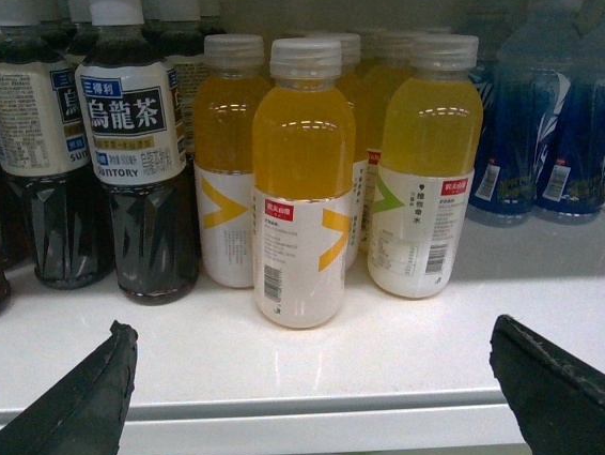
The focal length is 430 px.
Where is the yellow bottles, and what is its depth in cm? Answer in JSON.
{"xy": [305, 186], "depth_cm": 24.9}
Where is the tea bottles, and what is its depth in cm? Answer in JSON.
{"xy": [140, 186], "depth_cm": 27.8}
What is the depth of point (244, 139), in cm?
28.0
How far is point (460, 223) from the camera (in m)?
0.31
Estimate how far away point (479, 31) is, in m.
0.45
